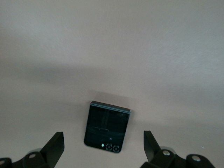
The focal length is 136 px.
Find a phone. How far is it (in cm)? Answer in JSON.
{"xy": [107, 126], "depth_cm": 23.9}
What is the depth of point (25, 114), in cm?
26.3
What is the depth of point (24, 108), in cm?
26.1
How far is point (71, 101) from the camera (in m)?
0.252
